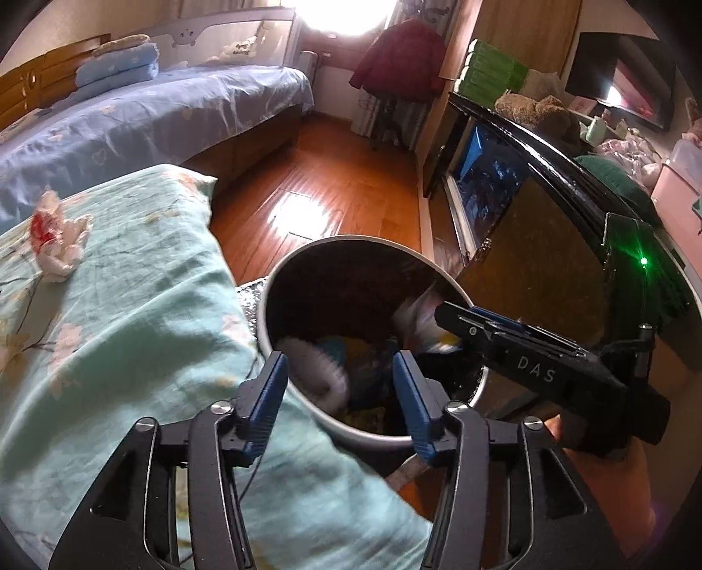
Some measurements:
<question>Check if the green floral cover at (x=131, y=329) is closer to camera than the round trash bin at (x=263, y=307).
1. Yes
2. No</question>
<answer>1.</answer>
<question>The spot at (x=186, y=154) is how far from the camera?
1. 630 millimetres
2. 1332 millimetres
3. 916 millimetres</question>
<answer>1.</answer>
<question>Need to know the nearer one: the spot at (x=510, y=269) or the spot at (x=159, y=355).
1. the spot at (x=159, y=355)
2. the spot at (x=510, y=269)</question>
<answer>1.</answer>
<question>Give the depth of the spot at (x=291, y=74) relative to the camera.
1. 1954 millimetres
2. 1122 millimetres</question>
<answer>2.</answer>
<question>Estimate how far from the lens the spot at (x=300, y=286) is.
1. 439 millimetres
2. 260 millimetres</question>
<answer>2.</answer>
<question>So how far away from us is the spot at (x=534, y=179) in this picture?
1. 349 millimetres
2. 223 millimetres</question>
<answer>1.</answer>
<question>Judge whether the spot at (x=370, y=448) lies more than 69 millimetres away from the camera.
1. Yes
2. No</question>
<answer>1.</answer>
